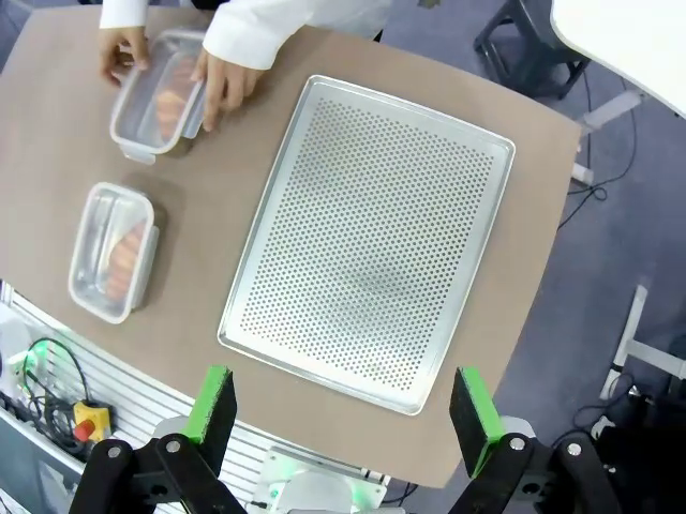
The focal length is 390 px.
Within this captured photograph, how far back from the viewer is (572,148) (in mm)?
490

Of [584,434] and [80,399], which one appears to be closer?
[80,399]

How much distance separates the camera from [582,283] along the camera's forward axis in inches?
52.92

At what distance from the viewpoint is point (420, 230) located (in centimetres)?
51.3

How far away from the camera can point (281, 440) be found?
0.688 metres

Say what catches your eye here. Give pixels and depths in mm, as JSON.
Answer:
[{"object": "containers", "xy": [113, 252], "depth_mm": 511}, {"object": "perforated metal tray", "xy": [370, 241], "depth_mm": 519}]

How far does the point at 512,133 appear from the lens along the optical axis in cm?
49.7

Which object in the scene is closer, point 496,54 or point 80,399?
point 80,399

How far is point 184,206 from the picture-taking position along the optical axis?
1.773 ft

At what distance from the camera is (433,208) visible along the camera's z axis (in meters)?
0.510

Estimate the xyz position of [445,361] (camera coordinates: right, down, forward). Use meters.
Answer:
(0.142, 0.134, 0.517)

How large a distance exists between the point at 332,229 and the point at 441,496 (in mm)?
1455

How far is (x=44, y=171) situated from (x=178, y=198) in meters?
0.327

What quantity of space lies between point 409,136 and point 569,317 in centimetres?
123.3

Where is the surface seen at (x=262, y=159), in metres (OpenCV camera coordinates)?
(-0.115, -0.150, 0.528)

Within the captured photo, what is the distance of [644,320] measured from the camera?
1321 millimetres

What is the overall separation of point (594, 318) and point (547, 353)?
0.834 ft

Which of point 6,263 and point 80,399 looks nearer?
point 6,263
